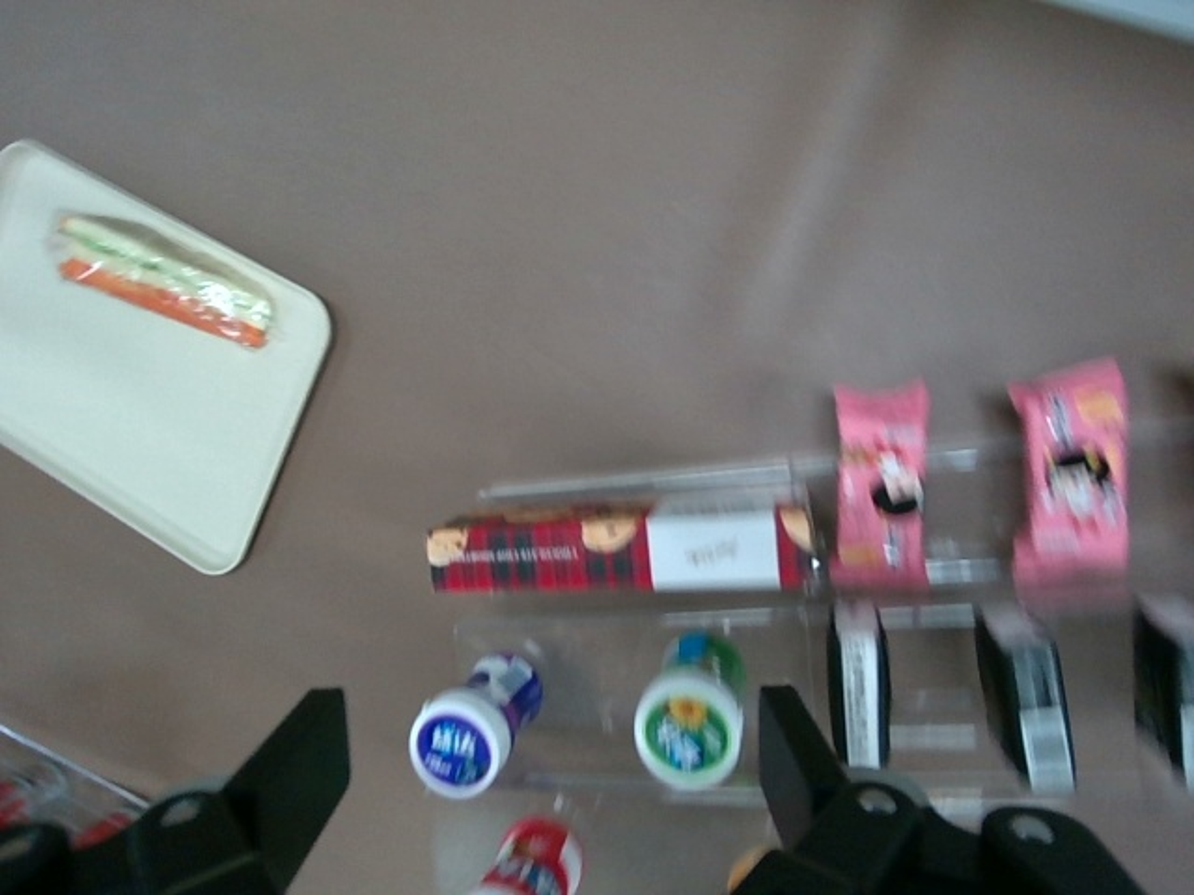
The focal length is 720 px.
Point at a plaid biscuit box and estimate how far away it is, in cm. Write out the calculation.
Position in the image: (702, 539)
Edge pixels: (427, 545), (812, 539)
Apparent size = √((812 − 427)² + (545 − 539)²) = 385 px
True size ≈ 23.5 cm
Depth = focal length × true size ÷ apparent size = 720 × 23.5 ÷ 385 = 43.9 cm
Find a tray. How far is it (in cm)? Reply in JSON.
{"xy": [168, 420], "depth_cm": 63.3}
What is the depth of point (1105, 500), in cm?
40.2
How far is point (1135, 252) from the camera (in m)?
0.450
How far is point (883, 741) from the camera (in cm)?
37.0
